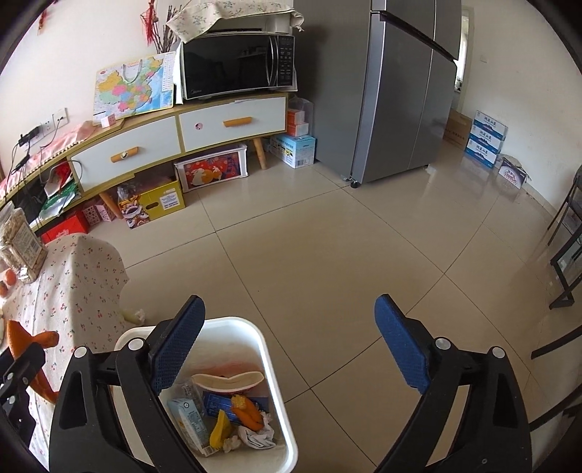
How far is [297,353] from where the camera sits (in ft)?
1.57

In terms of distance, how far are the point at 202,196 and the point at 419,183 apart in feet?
3.70

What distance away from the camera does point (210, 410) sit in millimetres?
322

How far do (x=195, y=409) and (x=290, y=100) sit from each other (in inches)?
47.06

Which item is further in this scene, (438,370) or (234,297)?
(234,297)

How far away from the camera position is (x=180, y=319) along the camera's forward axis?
8.0cm

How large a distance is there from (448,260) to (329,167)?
2.340ft

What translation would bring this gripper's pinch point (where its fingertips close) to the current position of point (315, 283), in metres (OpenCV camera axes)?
(0.068, 0.094, 0.498)

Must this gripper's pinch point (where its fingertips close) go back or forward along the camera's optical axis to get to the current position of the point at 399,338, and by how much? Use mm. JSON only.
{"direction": "back", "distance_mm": 52}

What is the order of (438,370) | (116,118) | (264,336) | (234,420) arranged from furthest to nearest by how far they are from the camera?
(116,118)
(264,336)
(234,420)
(438,370)

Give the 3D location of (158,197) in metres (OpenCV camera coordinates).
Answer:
(-0.521, -0.158, 0.760)

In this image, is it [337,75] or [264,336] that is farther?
[337,75]

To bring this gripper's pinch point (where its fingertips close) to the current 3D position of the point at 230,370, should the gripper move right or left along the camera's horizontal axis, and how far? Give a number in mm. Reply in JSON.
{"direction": "left", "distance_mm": 118}

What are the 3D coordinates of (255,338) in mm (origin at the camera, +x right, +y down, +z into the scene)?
(-45, 127, 261)

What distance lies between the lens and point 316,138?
3.501ft

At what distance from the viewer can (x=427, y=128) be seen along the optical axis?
0.98 meters

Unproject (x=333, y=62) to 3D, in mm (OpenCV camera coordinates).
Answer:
(182, -749, 730)

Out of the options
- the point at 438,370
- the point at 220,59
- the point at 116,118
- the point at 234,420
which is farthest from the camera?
the point at 116,118

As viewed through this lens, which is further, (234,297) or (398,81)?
(398,81)

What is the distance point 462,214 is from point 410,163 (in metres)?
0.41

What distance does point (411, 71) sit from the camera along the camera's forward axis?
25.82 inches

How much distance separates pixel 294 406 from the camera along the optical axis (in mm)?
384

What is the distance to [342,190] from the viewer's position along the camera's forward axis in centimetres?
97.7

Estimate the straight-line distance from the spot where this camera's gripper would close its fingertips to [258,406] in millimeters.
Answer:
365

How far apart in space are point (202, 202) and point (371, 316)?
0.77 metres

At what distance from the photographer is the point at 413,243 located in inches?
29.61

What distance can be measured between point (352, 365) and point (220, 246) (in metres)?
0.53
